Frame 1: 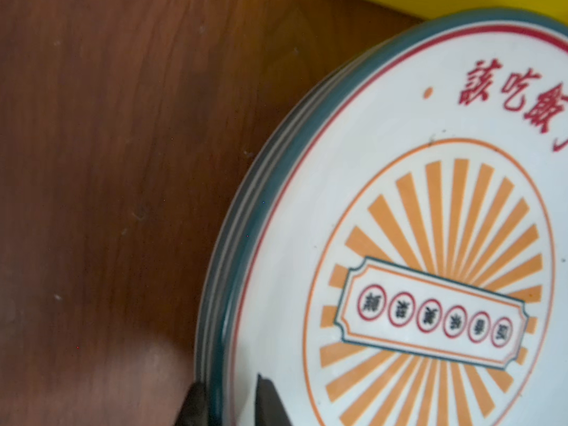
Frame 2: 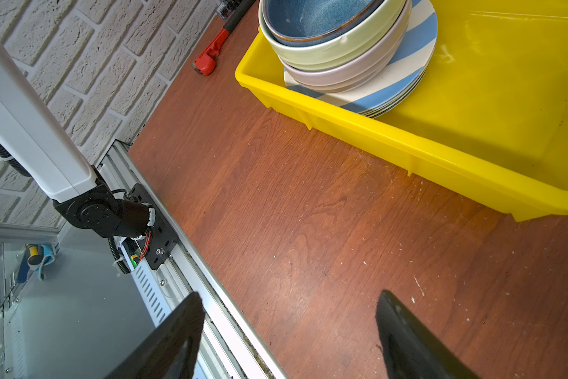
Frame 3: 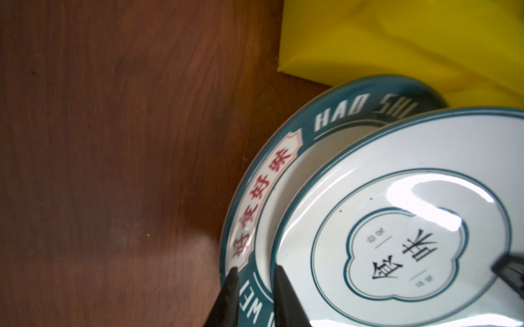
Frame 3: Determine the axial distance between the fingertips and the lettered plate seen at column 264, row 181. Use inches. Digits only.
1.2
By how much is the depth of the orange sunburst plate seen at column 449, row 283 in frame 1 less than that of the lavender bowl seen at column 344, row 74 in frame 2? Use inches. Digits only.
3.5
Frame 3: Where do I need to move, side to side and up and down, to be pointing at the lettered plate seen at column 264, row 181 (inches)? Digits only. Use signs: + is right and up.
[0.2, 1.4]
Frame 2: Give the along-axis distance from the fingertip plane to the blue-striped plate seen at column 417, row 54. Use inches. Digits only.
9.0
